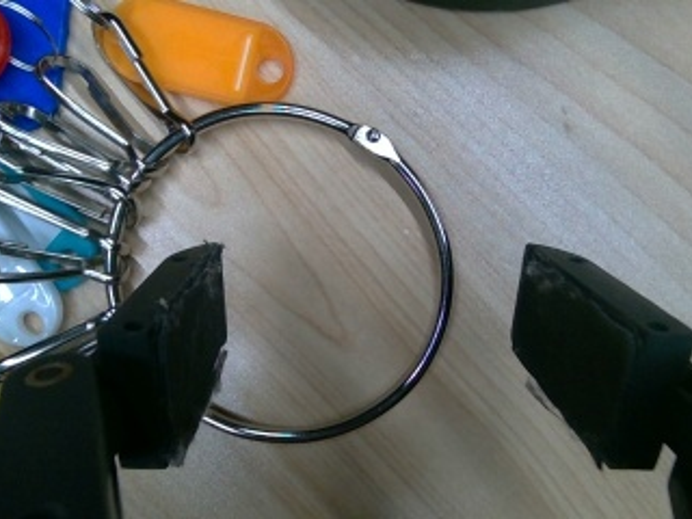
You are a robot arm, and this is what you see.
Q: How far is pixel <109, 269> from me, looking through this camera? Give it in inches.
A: About 4.6 inches.
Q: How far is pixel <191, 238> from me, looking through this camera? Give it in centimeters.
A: It's about 12.2 centimeters away.
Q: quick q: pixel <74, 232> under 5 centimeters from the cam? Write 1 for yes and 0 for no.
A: 0
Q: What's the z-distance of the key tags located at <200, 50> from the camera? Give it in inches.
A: 4.6 inches.
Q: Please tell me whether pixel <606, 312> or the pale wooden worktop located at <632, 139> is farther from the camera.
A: The pale wooden worktop located at <632, 139>.
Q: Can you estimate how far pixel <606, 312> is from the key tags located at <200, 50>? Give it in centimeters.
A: approx 10.8 centimeters
